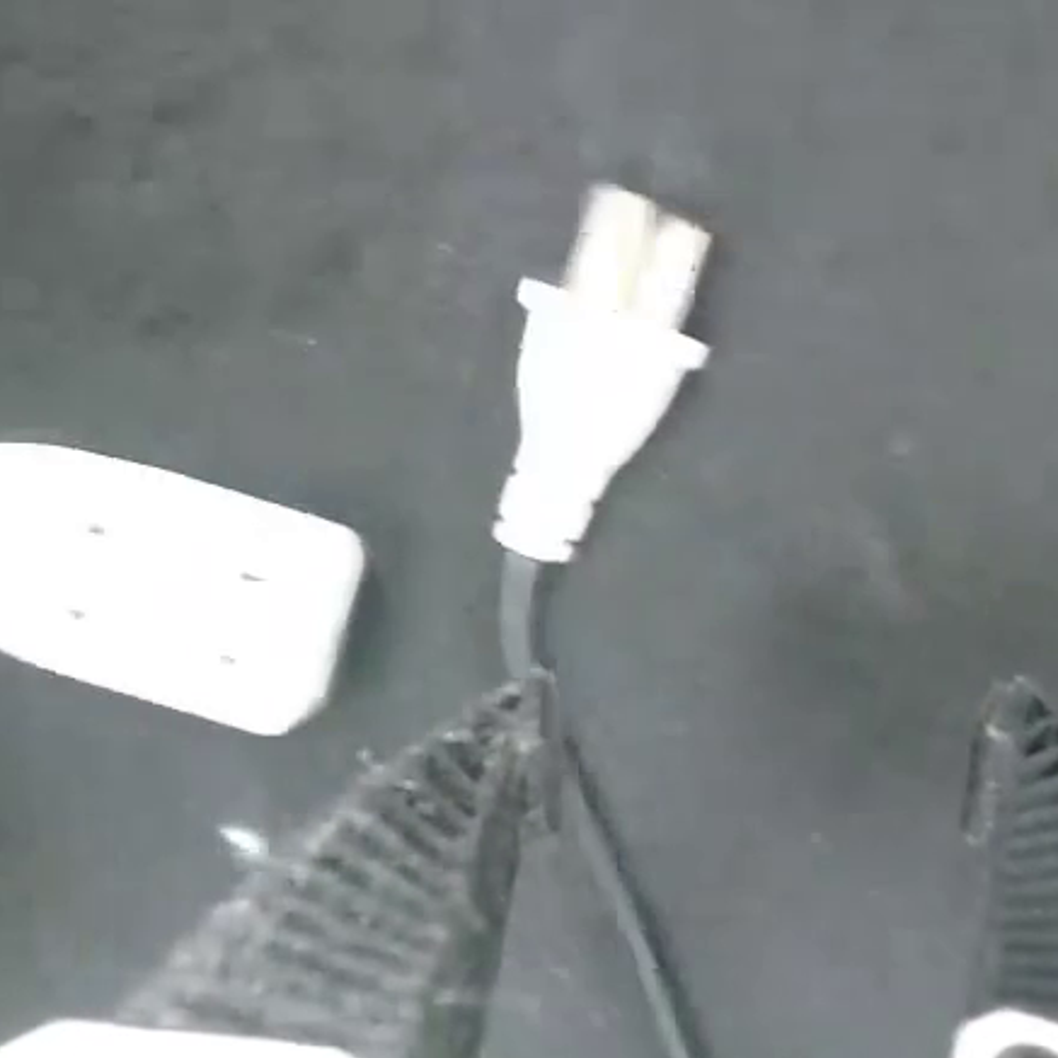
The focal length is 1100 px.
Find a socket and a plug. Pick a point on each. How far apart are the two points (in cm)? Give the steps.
Socket: at (148, 618), depth ≈ 15.7 cm
Plug: at (596, 388), depth ≈ 16.2 cm
Offset in the image plane ≈ 7.2 cm
Depth offset = 16.2 − 15.7 = 0.5 cm
Total distance = √(offset in the image plane² + depth offset²) = √(7.2² + 0.5²) = 7.2 cm
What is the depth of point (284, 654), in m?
0.16
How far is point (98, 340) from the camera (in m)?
0.16
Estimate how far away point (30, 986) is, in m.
0.17
